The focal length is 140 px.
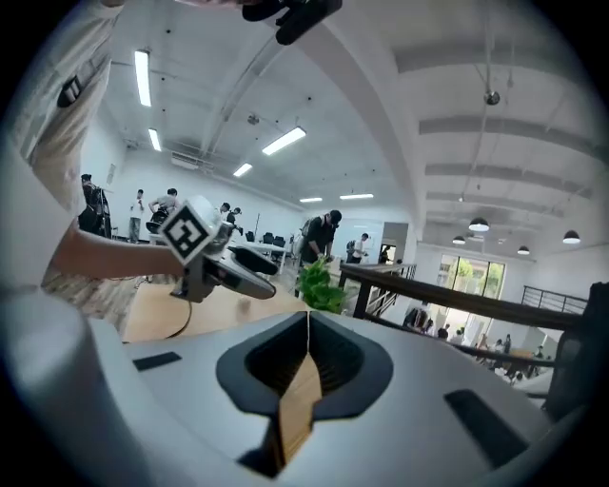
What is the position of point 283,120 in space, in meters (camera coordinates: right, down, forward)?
(-0.550, -2.754, 2.625)

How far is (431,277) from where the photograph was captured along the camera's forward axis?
528.8cm

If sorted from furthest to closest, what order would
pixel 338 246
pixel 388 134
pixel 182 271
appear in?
pixel 338 246 > pixel 388 134 > pixel 182 271

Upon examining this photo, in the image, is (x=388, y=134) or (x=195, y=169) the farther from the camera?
(x=195, y=169)

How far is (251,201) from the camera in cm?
588.9

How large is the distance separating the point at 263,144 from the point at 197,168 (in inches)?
105.11

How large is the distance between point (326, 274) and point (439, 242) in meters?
7.325

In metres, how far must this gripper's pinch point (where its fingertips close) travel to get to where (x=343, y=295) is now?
0.509

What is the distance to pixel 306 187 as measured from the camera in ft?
21.138

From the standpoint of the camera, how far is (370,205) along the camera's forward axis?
5.553m

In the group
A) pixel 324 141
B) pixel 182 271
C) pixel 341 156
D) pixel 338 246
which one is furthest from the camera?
pixel 338 246

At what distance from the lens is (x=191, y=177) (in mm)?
4147

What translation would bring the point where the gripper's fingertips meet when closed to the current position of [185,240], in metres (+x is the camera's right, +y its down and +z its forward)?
(-0.147, -0.057, 0.042)

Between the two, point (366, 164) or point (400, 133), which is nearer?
point (400, 133)

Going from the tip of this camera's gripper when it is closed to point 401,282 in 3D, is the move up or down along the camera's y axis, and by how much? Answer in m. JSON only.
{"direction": "down", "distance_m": 0.135}

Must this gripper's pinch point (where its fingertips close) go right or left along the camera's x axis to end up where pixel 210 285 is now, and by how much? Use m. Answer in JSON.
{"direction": "left", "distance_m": 0.137}

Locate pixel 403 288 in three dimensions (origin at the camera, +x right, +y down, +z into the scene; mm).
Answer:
(448, 212, 582)

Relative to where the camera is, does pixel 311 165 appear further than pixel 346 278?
Yes

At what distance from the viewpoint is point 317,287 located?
554 millimetres

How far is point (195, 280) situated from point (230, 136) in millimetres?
4775

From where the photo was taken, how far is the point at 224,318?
49.5 cm

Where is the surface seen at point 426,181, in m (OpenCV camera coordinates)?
(3.565, -1.860, 3.391)

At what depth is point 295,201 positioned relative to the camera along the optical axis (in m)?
6.842

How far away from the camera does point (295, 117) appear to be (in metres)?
2.505

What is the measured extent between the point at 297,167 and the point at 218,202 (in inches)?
130.24

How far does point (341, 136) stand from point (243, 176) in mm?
4162

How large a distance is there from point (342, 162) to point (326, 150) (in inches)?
26.19
